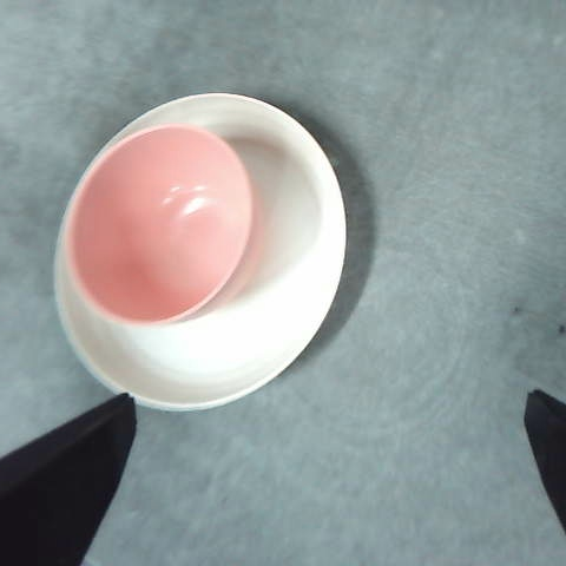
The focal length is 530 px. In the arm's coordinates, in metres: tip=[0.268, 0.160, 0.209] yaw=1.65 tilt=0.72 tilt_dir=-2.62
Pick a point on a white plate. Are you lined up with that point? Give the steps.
White plate: pixel (201, 362)
Where the gripper would land, going straight down: (446, 421)
Error right in the picture: about -0.150 m
Error up in the picture: about 0.035 m
Picture right, in the arm's axes = (cos(yaw), sin(yaw)) = (cos(1.65), sin(1.65)) = (-0.079, 0.997)
Picture up, in the arm's axes = (-sin(yaw), cos(yaw)) = (-0.997, -0.079)
Move = error right * picture right + error up * picture up = -0.150 * (-0.079, 0.997) + 0.035 * (-0.997, -0.079) = (-0.023, -0.152) m
New position = tip + move = (0.268, 0.160) + (-0.023, -0.152) = (0.245, 0.008) m
Length of the move = sqrt((-0.023)^2 + (-0.152)^2) = 0.154 m
Lined up (within 0.02 m)? 0.154 >= 0.02, so no
